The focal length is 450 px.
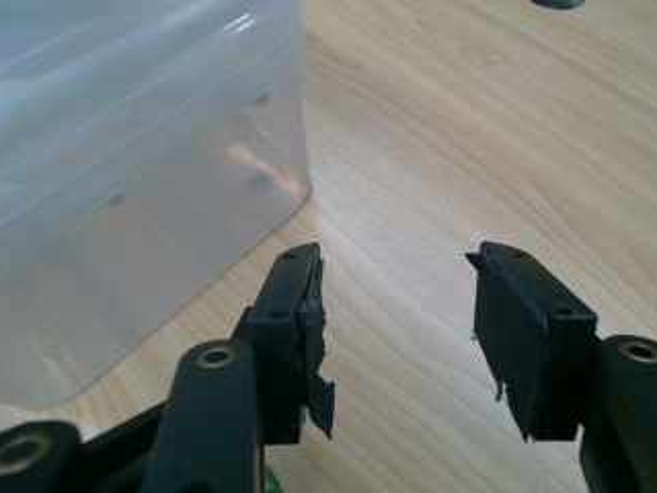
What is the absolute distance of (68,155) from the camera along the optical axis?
12.0 centimetres

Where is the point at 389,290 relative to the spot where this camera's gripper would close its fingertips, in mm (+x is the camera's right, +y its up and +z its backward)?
(12, -12, -100)

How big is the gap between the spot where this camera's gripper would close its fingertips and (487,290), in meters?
0.025

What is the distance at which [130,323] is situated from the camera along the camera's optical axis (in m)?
0.190

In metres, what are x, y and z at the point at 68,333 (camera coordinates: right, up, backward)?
(-0.093, -0.031, -0.167)

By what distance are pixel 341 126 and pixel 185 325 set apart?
0.458 feet

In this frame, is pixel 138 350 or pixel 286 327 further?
pixel 138 350

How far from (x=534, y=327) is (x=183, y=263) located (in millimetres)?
152

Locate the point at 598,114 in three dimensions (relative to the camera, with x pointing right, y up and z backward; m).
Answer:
(0.164, 0.080, -0.257)

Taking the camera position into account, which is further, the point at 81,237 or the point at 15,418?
the point at 15,418

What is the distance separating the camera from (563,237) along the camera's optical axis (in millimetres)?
220

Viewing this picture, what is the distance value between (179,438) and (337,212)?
185 millimetres

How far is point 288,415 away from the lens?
0.077 m

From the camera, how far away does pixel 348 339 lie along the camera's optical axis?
0.201 meters

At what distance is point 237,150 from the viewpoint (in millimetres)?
166

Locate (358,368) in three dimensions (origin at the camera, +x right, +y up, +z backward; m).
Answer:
(0.013, -0.054, -0.195)

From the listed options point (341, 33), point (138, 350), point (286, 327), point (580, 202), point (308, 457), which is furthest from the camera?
point (341, 33)

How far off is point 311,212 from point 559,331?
0.175m

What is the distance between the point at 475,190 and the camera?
9.31 inches

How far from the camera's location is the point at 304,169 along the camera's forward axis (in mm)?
215

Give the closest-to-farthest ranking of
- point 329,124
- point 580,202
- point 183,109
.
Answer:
point 183,109, point 580,202, point 329,124

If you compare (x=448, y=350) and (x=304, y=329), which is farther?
(x=448, y=350)

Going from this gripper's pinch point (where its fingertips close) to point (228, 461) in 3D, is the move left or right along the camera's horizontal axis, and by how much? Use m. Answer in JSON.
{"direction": "left", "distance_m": 0.029}

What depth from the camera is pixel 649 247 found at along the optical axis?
0.706ft

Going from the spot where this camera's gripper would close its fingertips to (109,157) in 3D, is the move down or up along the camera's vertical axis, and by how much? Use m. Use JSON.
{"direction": "up", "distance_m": 0.033}

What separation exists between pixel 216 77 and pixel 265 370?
0.320ft

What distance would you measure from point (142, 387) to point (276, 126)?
0.124 metres
